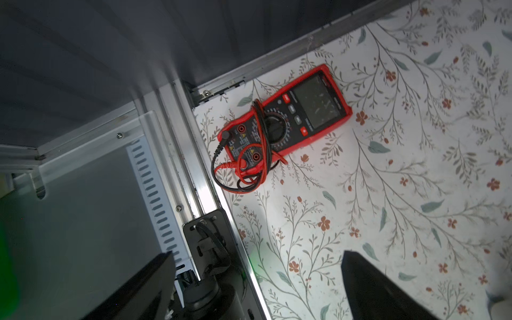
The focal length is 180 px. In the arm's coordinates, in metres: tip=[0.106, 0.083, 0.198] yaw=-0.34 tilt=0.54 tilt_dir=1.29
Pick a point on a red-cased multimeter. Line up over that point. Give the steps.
Red-cased multimeter: at (306, 109)
Going straight down, the gripper lands at: (260, 203)
Gap right in the image ≈ 0.062 m
Gap up in the image ≈ 0.122 m
Image right, in the arm's axes = (cos(yaw), sin(yaw)) = (cos(-0.34), sin(-0.34)) = (0.943, -0.333)
Image up, in the arm's axes = (-sin(yaw), cos(yaw)) = (0.333, 0.943)
Move = gap right × image right + gap up × image up = 0.062 × (0.943, -0.333) + 0.122 × (0.333, 0.943) = (0.099, 0.094) m
New position = tip + move = (0.106, 0.083) + (0.099, 0.094) = (0.205, 0.177) m
Distance to move = √(0.099² + 0.094²) = 0.137 m
Lined up already (within 0.02 m)? 0.137 ≥ 0.02, so no
